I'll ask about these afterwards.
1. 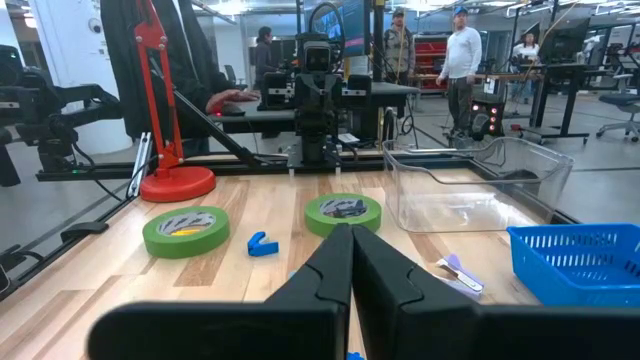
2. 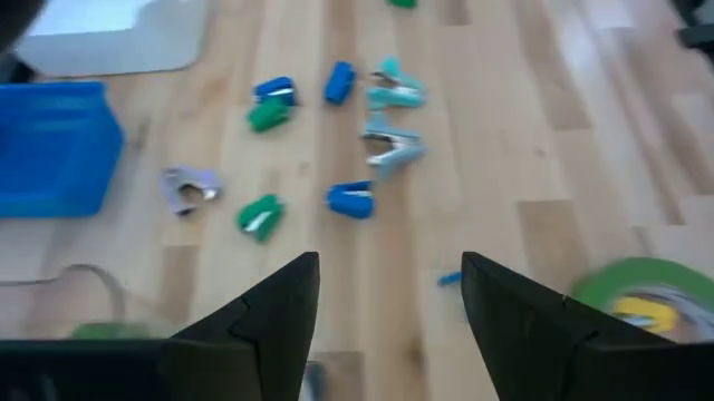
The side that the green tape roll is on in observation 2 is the right.
